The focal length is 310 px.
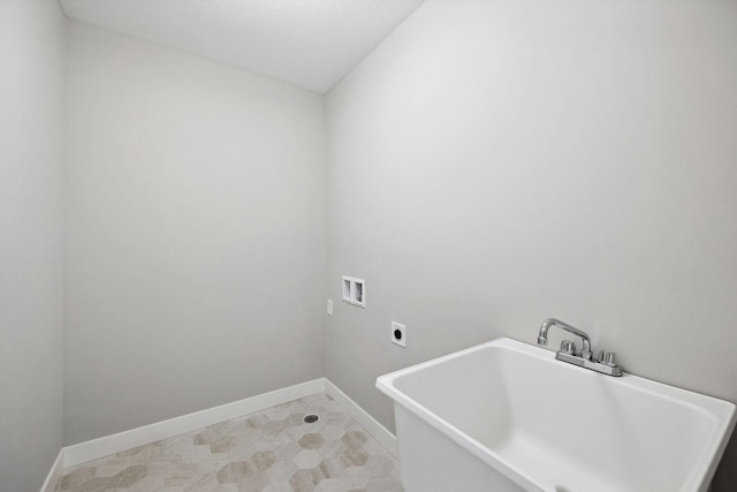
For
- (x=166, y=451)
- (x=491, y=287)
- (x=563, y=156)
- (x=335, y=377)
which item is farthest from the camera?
(x=335, y=377)

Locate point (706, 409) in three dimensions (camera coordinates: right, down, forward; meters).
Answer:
(0.79, 0.38, 0.73)

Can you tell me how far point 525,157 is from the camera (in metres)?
1.20

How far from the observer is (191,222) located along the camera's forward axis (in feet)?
6.72

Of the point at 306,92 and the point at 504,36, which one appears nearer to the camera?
the point at 504,36

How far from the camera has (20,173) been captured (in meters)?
1.24

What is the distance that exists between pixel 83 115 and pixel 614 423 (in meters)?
2.72

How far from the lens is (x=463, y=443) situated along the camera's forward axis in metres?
0.67

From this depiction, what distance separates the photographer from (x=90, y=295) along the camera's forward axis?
5.80 ft

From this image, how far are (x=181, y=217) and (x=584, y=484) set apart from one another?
230cm

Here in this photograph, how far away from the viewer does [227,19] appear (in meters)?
1.71

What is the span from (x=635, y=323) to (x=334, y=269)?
1.86 metres

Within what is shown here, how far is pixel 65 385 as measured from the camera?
1.71 meters

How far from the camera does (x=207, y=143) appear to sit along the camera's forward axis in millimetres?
2096

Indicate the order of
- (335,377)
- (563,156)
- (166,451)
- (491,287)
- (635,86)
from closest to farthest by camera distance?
(635,86)
(563,156)
(491,287)
(166,451)
(335,377)

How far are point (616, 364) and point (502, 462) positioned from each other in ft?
2.00

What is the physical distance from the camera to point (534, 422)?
106cm

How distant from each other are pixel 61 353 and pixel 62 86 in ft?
4.66

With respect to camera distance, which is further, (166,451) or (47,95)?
(166,451)

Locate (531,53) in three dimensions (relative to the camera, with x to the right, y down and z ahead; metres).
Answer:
(0.61, -0.72, 1.17)

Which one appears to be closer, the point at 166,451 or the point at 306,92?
the point at 166,451

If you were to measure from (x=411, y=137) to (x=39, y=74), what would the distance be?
173 centimetres

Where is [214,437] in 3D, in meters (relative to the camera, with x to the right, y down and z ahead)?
(-0.97, 1.20, 1.97)
